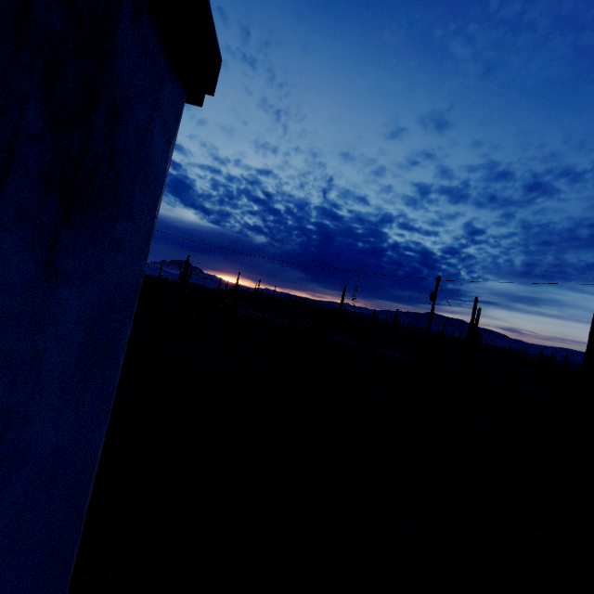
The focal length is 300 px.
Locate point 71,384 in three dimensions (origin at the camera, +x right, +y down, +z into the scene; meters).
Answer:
(-0.72, 0.28, 0.95)

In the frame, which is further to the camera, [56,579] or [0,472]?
[56,579]

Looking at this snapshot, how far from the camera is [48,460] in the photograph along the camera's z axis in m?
0.92

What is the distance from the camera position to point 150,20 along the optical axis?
945 mm

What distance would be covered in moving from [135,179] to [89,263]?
35 centimetres

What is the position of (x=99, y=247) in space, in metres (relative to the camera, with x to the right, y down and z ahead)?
(-0.62, -0.16, 0.94)

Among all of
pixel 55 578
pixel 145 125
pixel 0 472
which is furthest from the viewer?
pixel 55 578

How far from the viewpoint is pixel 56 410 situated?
2.97 feet

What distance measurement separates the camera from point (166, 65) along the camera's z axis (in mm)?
1095

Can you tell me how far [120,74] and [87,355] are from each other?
0.87 meters

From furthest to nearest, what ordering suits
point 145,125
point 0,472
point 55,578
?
1. point 55,578
2. point 145,125
3. point 0,472

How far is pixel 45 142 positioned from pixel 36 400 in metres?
0.66

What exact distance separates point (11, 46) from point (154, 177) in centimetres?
64

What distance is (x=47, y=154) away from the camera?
0.68 meters

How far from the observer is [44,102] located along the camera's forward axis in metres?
0.64

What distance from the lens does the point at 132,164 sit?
1.02 meters

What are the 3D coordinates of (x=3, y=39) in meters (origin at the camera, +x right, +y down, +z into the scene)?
(-0.53, -0.46, 0.53)

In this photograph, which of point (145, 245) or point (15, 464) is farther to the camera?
point (145, 245)

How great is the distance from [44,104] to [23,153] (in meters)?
0.12

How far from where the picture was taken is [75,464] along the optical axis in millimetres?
1078

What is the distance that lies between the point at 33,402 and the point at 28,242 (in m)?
0.44

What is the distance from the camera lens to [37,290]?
0.73 meters

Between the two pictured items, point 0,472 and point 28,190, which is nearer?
point 28,190
